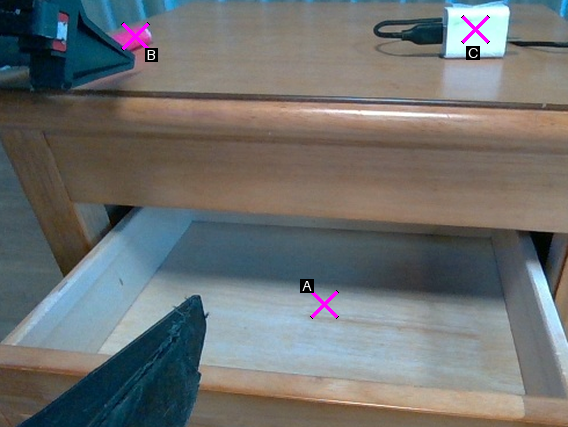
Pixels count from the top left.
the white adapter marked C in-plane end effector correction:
Right: 3 in; up: 0 in.
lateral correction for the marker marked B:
Left.
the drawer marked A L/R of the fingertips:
Left.
